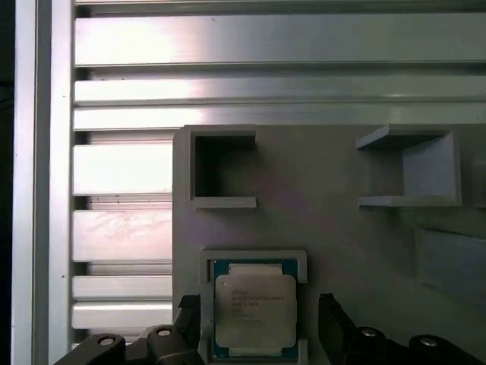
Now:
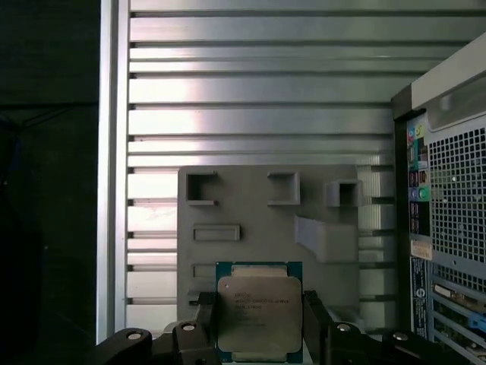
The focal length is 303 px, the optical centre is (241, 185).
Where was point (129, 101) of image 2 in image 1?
[76, 1]
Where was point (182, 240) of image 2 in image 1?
[184, 280]
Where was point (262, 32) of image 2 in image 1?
out of view
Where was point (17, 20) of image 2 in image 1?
out of view
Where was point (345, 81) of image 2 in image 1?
out of view
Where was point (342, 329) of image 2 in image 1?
on the gripper
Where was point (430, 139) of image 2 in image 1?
out of view
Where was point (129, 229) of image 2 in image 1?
[76, 256]
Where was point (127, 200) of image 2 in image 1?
[74, 198]
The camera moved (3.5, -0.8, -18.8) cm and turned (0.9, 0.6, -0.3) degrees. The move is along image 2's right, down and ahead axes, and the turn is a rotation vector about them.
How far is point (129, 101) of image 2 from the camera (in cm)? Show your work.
In image 1: (76, 1)
Lens distortion: small
With the camera's turn undone = (76, 1) rotated by (-0.9, -0.6, 0.3) degrees = (74, 6)
Disparity in y = 6 - 101 = -95 px
Pixels from centre = 6 - 185 = -179 px
Depth = (focal length · move down - pixels from centre · move ahead) / disparity = (303 · (-0.8) - (-179) · (-18.8)) / (-95) = (-242.4 - 3365.2) / (-95) = -3607.6 / (-95) = 38.0 cm
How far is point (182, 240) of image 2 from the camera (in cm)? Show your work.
In image 1: (184, 280)
Lens distortion: small
With the camera's turn undone = (184, 280) rotated by (-0.9, -0.6, 0.3) degrees = (180, 285)
Disparity in y = 285 - 240 = 45 px
Pixels from centre = 285 - 185 = 100 px
Depth = (focal length · move down - pixels from centre · move ahead) / disparity = (303 · (-0.8) - 100 · (-18.8)) / 45 = (-242.4 - (-1880)) / 45 = 1637.6 / 45 = 36.4 cm
